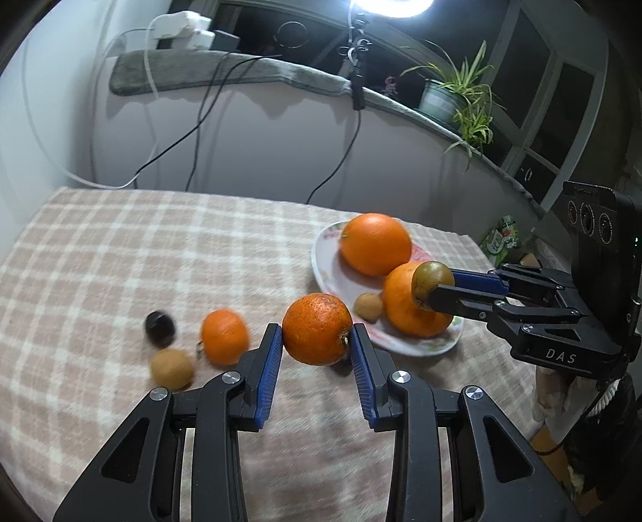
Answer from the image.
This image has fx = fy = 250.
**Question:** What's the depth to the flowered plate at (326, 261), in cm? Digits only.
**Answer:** 23.2

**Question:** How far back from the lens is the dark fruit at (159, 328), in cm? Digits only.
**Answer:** 13.8

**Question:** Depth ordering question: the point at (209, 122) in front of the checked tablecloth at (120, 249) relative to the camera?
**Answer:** No.

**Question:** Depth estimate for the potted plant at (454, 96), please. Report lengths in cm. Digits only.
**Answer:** 42.5

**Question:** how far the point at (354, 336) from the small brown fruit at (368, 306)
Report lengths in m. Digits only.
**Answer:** 0.103

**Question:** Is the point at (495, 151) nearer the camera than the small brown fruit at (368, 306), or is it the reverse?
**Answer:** small brown fruit at (368, 306)

